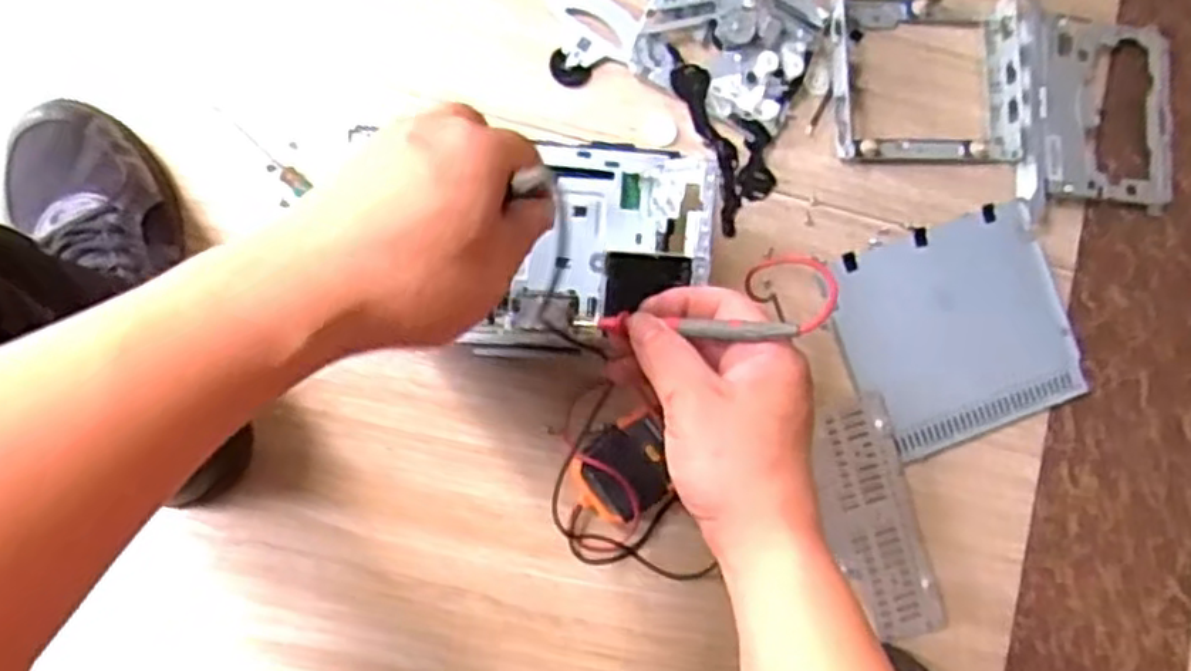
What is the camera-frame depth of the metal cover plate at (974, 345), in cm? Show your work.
Opposite edges: (848, 374), (1057, 291)
Physical size parallel to the image plane ~ 17.0 cm
Size in the image = sqrt((1057 - 848)**2 + (374 - 291)**2) = 225 px
Focal length ~ 910 px
Depth = focal length * physical size / size in the image = 910 * 17.0 / 225 = 68.8 cm
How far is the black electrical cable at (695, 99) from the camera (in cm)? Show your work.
Opposite edges: (666, 43), (734, 235)
Physical size parallel to the image plane ~ 14.7 cm
Size in the image = sqrt((734 - 666)**2 + (235 - 43)**2) = 204 px
Depth = focal length * physical size / size in the image = 910 * 14.7 / 204 = 65.6 cm
